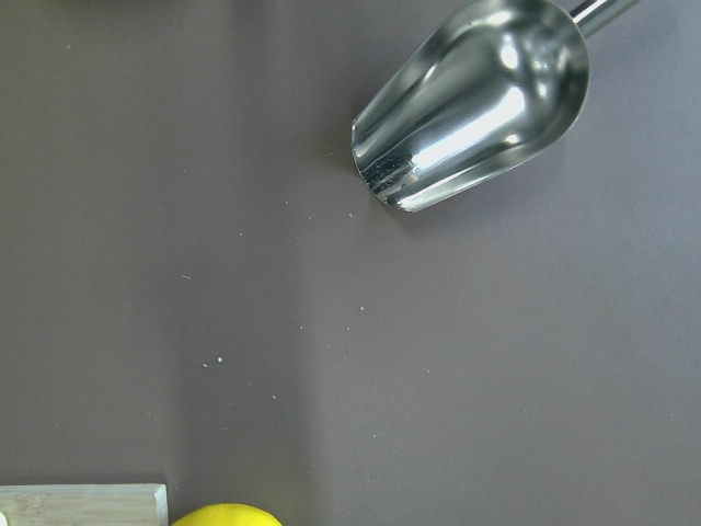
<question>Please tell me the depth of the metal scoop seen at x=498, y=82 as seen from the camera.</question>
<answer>approximately 30.8 cm</answer>
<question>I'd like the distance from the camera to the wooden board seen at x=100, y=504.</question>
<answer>approximately 34.0 cm</answer>
